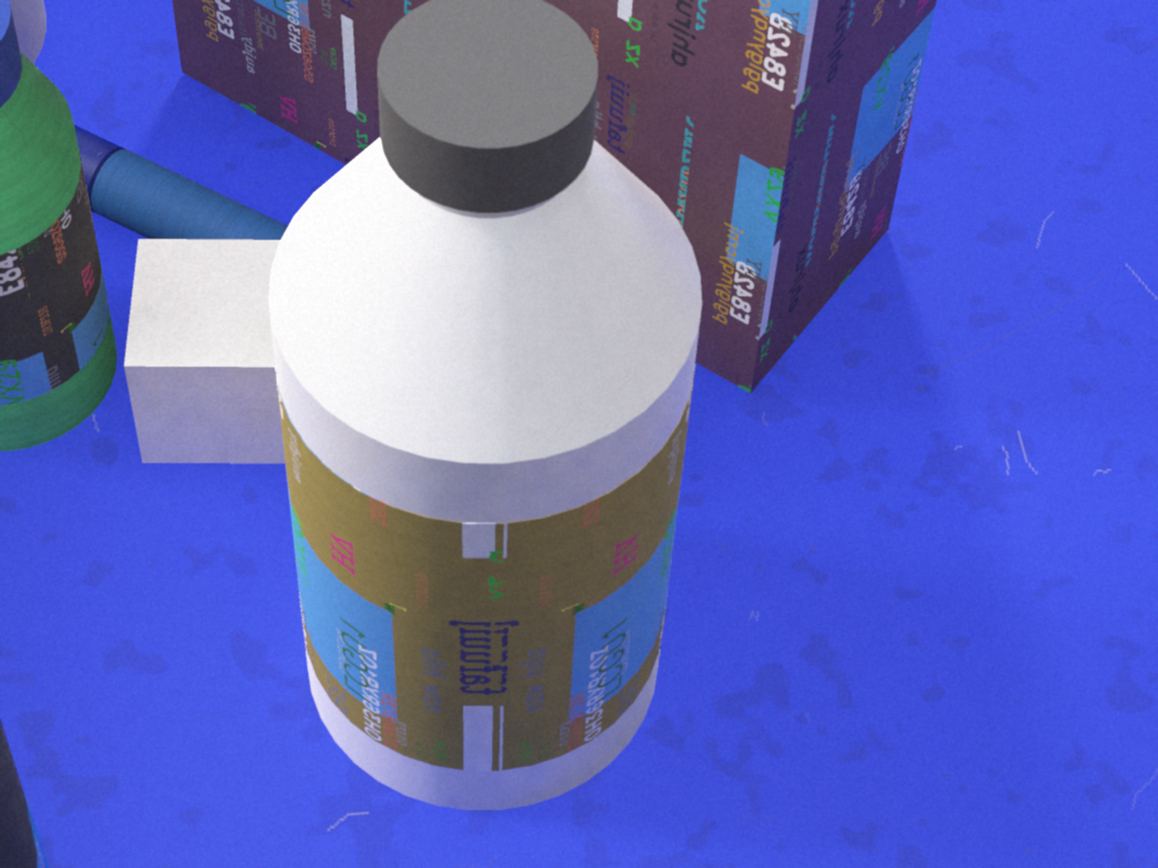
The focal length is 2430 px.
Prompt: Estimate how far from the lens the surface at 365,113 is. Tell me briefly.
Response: About 50.7 cm from the camera.

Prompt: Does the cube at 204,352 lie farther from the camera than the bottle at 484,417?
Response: yes

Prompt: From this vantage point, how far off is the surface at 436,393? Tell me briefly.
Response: The camera is 34.5 cm from the surface at 436,393.

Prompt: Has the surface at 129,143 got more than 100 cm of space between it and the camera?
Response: no

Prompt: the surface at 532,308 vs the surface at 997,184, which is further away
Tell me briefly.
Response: That's the surface at 997,184.

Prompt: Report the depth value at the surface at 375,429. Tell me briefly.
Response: I'd estimate 35.0 cm.

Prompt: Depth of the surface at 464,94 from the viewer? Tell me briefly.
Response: It's about 32.7 cm away.

